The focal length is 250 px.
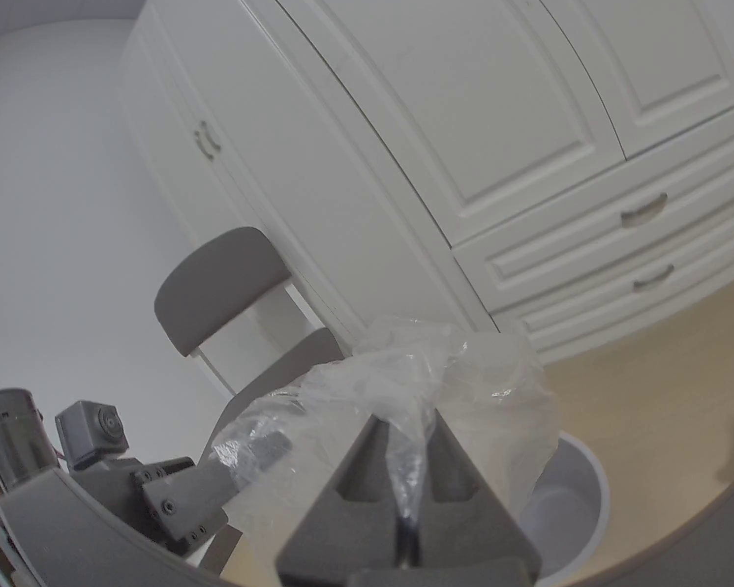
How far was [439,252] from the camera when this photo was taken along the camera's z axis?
534mm

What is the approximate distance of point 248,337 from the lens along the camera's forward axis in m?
1.10

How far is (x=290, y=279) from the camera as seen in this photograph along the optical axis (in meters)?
0.70

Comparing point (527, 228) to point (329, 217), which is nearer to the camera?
point (527, 228)

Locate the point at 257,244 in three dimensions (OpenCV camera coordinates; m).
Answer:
(-0.293, -0.126, 0.648)

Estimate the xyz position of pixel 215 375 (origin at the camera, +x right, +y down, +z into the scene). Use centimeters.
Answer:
(-42.9, 23.4, 66.0)

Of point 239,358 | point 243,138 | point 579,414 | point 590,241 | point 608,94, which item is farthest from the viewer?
point 239,358

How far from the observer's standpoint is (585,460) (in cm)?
21.9

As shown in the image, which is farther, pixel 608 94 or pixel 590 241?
pixel 590 241

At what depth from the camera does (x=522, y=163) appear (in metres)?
0.37

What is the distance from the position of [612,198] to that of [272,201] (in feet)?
2.50

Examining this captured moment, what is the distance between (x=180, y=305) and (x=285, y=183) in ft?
1.39

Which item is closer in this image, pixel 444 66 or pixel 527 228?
pixel 444 66

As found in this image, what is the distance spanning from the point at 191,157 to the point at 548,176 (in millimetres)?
957

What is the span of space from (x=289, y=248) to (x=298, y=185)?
0.593ft

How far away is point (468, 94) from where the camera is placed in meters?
0.34

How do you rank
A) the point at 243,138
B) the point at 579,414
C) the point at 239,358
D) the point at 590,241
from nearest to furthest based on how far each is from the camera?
the point at 590,241 → the point at 579,414 → the point at 243,138 → the point at 239,358

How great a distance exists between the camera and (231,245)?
2.089 feet

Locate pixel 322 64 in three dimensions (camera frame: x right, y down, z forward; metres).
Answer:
(-0.106, -0.456, 0.399)

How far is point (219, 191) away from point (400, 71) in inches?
23.55

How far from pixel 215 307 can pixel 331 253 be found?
13.42 inches

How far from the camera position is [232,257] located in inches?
25.06

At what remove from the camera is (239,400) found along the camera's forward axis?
59.1 cm
